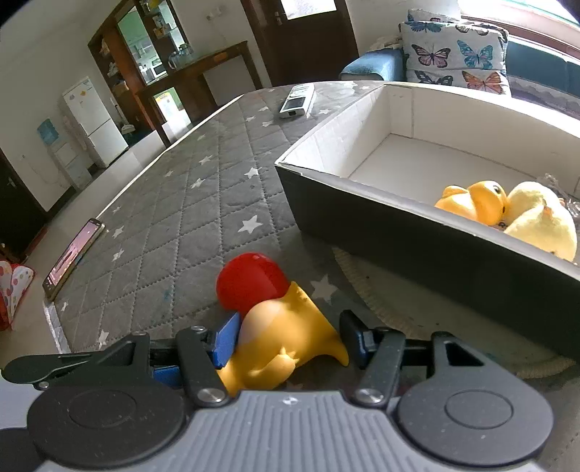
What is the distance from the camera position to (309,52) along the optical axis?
6.025 feet

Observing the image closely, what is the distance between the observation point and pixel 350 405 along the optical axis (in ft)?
0.168

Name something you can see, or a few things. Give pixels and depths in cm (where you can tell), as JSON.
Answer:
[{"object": "pale yellow plush chick", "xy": [540, 222]}, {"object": "pale round mat", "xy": [417, 309], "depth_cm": 16.1}, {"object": "duck", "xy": [283, 341], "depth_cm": 11.9}]

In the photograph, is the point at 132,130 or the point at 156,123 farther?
the point at 132,130

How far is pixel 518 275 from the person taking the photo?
96mm

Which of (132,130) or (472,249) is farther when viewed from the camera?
(132,130)

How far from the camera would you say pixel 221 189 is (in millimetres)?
325

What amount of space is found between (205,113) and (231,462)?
3210mm

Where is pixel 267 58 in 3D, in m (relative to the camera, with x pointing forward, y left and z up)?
(1.924, 0.194, 1.685)

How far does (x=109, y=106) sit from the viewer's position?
315.3 centimetres

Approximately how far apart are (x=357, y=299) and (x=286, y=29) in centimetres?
249.8

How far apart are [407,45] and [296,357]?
165.5 cm

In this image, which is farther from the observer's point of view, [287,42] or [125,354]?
[287,42]

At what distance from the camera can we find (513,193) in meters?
0.141

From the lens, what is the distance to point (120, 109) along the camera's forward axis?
10.940 ft

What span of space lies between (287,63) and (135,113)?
2835 millimetres

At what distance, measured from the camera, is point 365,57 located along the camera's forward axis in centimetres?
108.1

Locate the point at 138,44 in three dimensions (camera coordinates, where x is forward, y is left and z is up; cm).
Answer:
(284.4, 241.8, 331.0)
